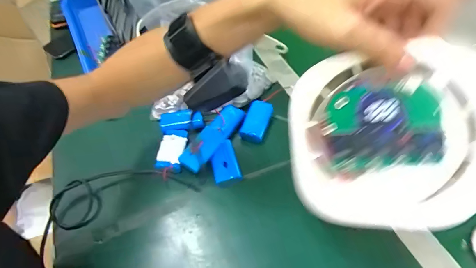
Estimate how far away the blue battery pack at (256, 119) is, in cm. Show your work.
Edges: (263, 101), (248, 142)
Actual span ~ 7.0 cm
Apparent span = sqrt((263 - 248)**2 + (142 - 101)**2) = 44 px
Focal length ~ 290 px
Distance from the camera = focal length * actual span / apparent span = 290 * 7.0 / 44 = 46.1 cm
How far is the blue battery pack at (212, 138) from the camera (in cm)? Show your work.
Edges: (237, 108), (185, 167)
Actual span ~ 11.9 cm
Apparent span = sqrt((237 - 185)**2 + (167 - 108)**2) = 79 px
Distance from the camera = focal length * actual span / apparent span = 290 * 11.9 / 79 = 43.7 cm
